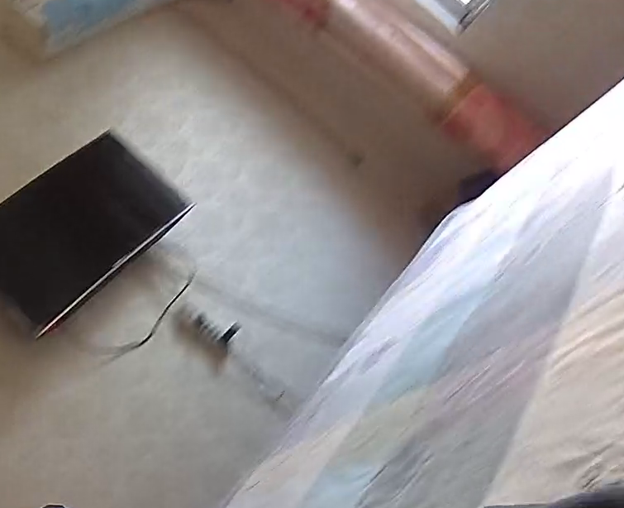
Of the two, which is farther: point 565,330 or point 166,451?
point 166,451

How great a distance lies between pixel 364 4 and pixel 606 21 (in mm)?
1004

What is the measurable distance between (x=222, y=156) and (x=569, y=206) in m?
1.785

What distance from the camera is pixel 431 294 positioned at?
1203 millimetres

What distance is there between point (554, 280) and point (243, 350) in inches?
58.81

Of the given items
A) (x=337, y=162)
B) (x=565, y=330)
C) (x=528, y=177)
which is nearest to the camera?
(x=565, y=330)

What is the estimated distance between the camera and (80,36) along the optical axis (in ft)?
7.814

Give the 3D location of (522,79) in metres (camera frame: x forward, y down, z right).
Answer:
(2.437, -0.762, 0.882)

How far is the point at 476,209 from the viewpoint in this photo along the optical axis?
160.2 cm

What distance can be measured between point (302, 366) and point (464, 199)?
40.93 inches

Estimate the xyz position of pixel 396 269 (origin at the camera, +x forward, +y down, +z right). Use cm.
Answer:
(259.7, 6.0, 35.5)

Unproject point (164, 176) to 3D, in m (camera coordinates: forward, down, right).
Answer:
(2.308, -0.307, -0.559)

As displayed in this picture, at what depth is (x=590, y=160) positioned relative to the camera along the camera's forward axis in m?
0.990

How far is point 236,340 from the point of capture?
2074 mm

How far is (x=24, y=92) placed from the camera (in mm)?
2228

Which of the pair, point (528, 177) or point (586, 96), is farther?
point (586, 96)

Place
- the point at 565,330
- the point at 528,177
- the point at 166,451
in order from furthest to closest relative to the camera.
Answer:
the point at 166,451 → the point at 528,177 → the point at 565,330

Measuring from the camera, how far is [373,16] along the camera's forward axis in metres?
2.513

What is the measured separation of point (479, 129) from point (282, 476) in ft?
6.193

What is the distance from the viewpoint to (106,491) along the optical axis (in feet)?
5.322

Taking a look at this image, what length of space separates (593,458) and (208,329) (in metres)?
1.754

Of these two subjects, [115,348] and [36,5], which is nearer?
[115,348]

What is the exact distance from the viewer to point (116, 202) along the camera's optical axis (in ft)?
6.774
